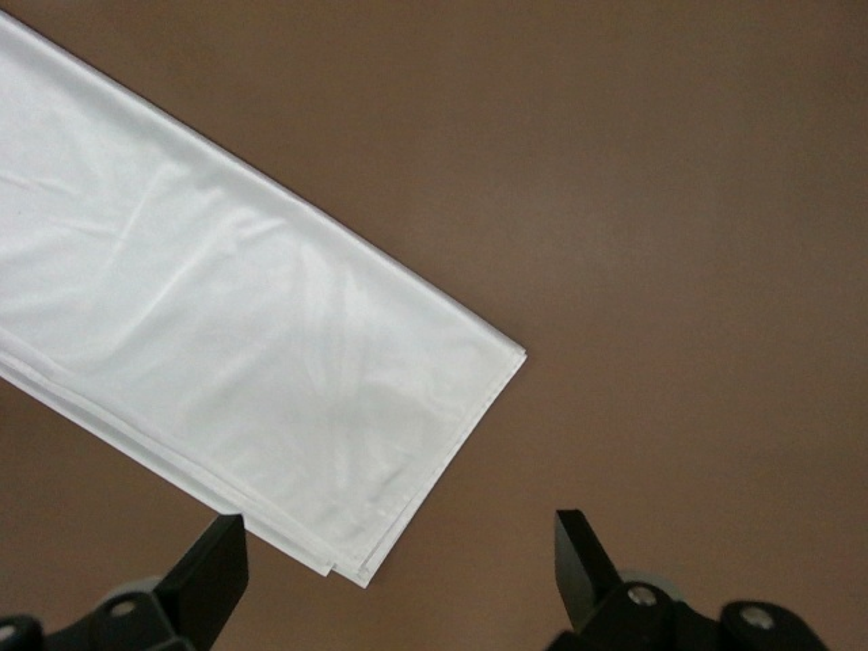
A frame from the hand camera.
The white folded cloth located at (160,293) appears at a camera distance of 23.3 inches.
